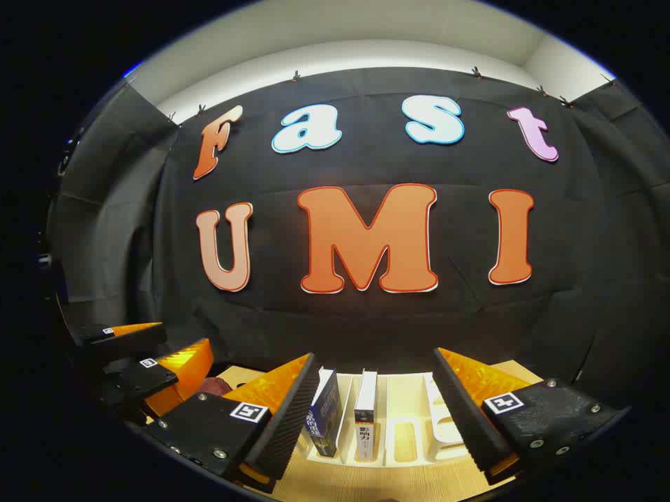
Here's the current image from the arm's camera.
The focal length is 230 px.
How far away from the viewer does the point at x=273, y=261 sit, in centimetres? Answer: 63.9
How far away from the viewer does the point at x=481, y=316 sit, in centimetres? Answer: 51.6
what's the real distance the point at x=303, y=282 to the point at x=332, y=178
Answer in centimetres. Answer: 33.5
